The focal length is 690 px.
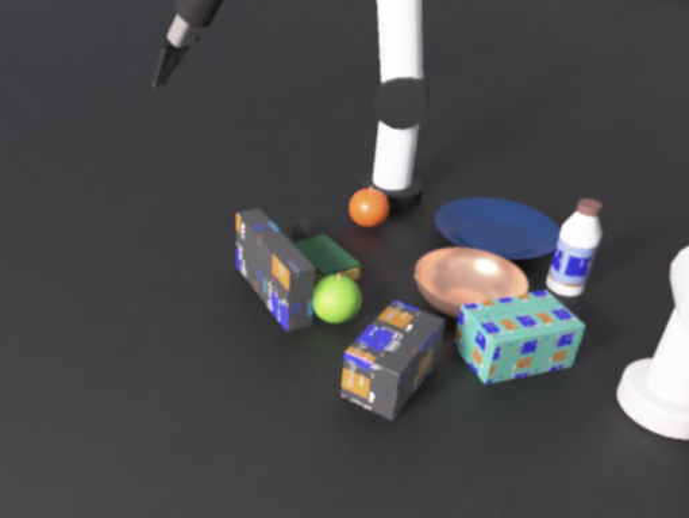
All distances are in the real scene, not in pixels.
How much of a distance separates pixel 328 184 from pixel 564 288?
1.578 feet

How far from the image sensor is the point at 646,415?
827 mm

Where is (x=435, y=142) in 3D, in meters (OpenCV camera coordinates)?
(0.193, -0.251, 1.533)

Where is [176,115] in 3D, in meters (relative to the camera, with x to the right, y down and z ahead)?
(-0.393, -0.335, 1.584)

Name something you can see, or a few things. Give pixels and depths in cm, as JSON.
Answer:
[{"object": "bottle", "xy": [576, 249], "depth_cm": 102.2}, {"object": "bowl", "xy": [466, 277], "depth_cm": 106.2}, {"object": "sponge", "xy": [327, 259], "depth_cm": 104.7}, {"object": "box", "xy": [274, 269], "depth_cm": 92.4}]

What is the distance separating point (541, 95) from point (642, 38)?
76.1cm

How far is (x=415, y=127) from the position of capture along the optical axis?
1.200 m

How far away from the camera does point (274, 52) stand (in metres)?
2.057

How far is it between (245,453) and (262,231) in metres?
0.338

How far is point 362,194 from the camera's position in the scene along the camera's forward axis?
1.171m

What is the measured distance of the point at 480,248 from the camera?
45.44 inches

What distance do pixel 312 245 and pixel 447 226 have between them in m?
0.251

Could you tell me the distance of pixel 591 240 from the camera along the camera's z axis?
3.322 ft

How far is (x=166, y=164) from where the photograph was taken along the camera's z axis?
1.358 meters

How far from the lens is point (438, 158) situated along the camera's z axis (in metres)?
1.460
